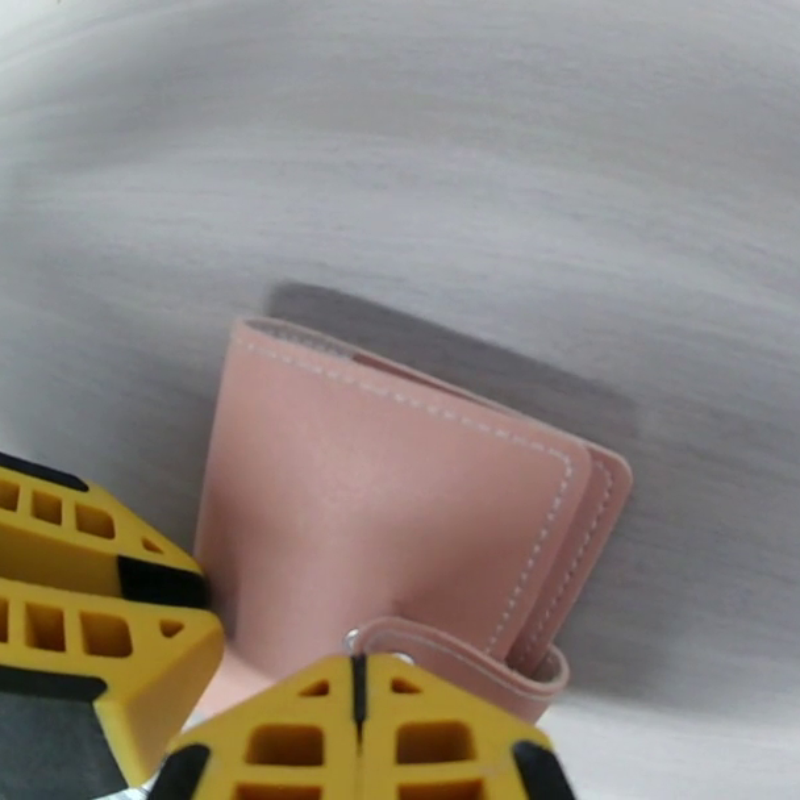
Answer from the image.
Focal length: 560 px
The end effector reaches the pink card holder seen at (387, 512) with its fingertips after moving 0 in right, 1 in up and 1 in forward.
